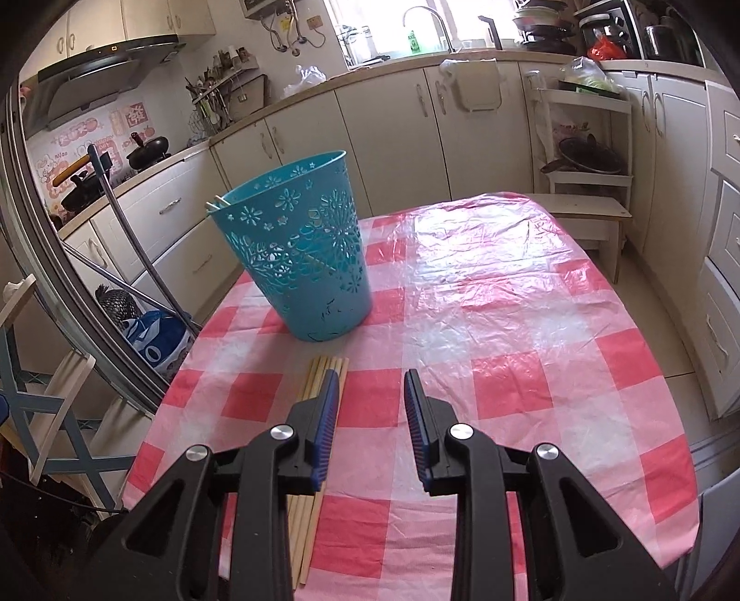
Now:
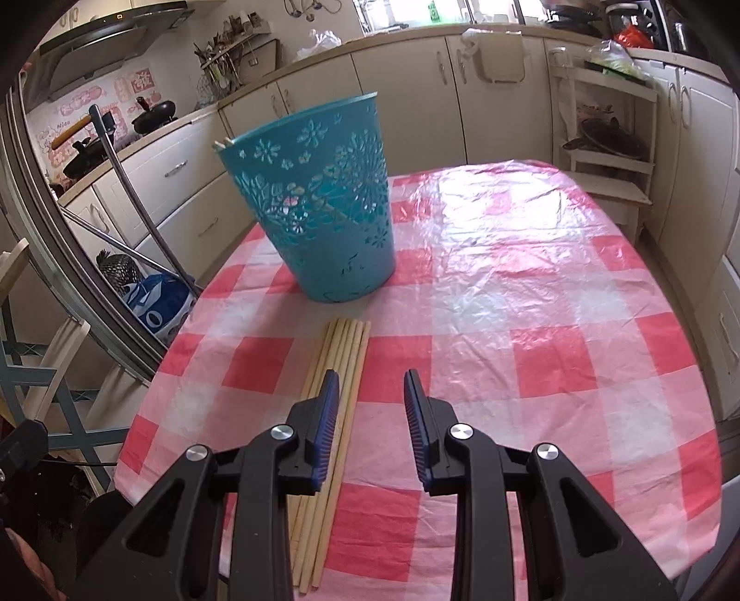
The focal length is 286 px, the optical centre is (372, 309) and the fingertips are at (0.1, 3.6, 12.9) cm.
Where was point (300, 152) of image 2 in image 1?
[278, 216]
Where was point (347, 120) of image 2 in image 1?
[318, 184]
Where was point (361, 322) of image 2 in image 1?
[340, 358]
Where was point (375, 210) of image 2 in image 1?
[348, 260]
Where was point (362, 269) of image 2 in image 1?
[340, 312]
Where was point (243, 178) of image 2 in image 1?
[233, 237]
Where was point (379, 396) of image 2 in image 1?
[356, 422]
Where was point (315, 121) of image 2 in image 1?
[289, 189]
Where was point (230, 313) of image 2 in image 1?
[226, 352]
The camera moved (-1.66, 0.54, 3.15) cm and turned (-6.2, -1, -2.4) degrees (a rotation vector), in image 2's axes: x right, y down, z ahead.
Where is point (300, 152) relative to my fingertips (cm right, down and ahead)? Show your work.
Match in image 1: (278, 216)
Lens distortion: too large to triangulate
Estimated depth ≈ 14.9 cm
Right of the camera ≈ -4.3 cm
Down from the camera ≈ -9.5 cm
From the fingertips = (right, down, depth) − fingertips = (-4.3, -9.5, 14.9) − (0.1, 3.6, 12.9) = (-4.4, -13.1, 2.0) cm
Between the fingers? no
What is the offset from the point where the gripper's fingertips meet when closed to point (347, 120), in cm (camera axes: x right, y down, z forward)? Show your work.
Match in image 1: (318, 184)
Lens distortion: too large to triangulate
Estimated depth ≈ 14.9 cm
Right of the camera ≈ -1.5 cm
Down from the camera ≈ -11.8 cm
From the fingertips = (right, down, depth) − fingertips = (-1.5, -11.8, 14.9) − (0.1, 3.6, 12.9) = (-1.6, -15.4, 2.0) cm
Between the fingers? no
